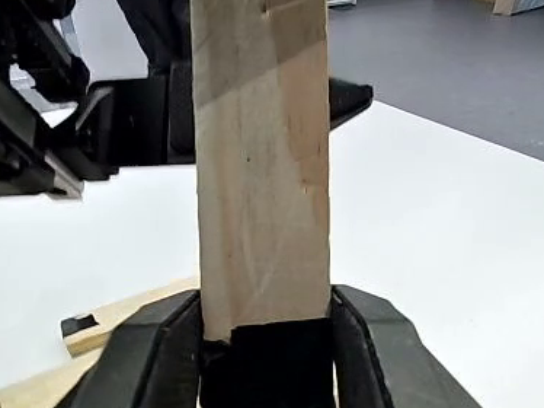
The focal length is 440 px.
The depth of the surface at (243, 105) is 10.0 cm.
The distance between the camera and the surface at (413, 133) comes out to 53.3 cm.
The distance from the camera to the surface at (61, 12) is 12.7 cm.
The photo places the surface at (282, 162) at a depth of 9.8 cm.
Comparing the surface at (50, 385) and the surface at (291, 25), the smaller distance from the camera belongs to the surface at (291, 25).
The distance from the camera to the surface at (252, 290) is 9.5 cm.
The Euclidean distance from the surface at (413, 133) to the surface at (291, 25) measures 46.2 cm.
